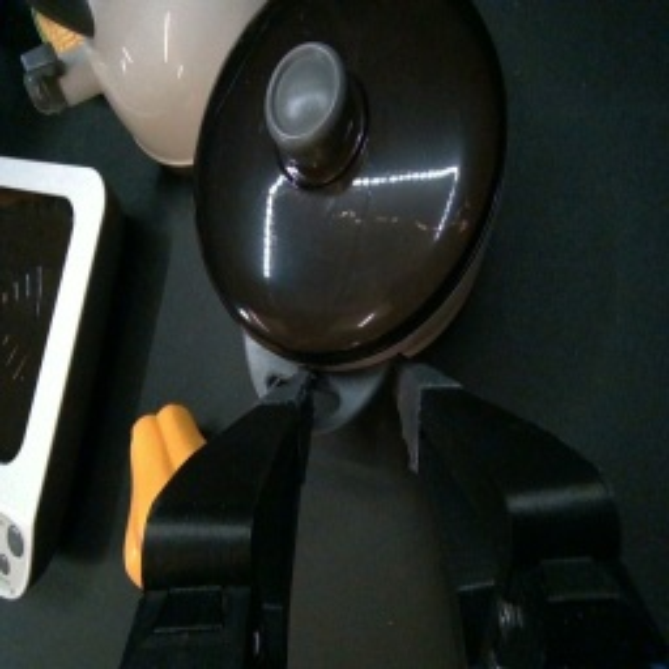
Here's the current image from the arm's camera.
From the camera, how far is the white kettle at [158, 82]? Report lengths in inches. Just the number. 8.0
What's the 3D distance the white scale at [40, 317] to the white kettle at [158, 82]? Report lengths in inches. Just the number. 4.5
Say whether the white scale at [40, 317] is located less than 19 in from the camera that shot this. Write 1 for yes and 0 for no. 1
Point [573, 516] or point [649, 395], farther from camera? point [649, 395]
